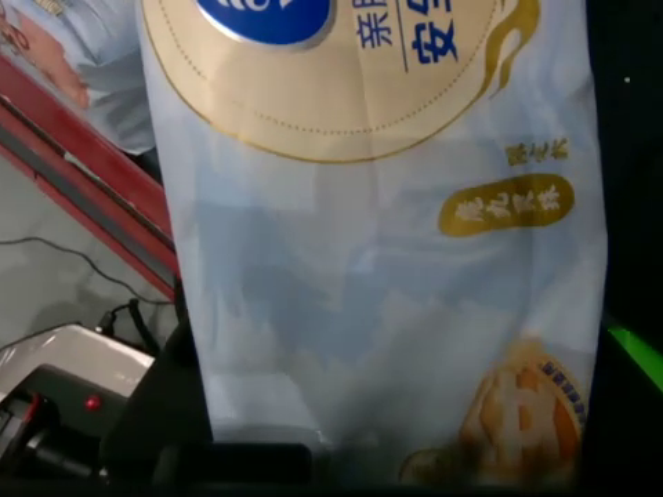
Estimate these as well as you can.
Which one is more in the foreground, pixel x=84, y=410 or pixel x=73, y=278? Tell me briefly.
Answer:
Looking at pixel x=84, y=410 and pixel x=73, y=278, the camera sits closer to pixel x=84, y=410.
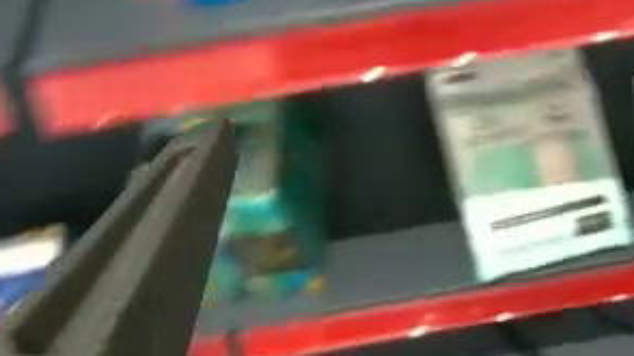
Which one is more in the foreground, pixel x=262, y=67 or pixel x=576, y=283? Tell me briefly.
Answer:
Looking at pixel x=262, y=67 and pixel x=576, y=283, the camera sits closer to pixel x=262, y=67.
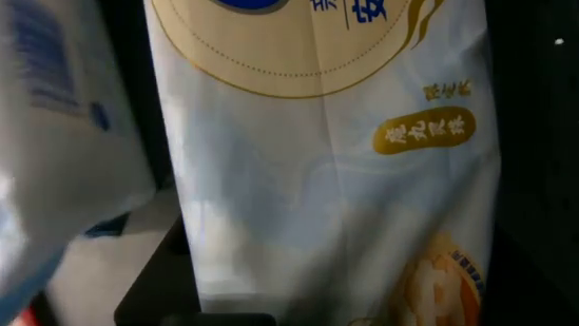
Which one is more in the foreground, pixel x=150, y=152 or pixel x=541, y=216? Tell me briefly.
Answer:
Looking at pixel x=150, y=152 and pixel x=541, y=216, the camera sits closer to pixel x=150, y=152.
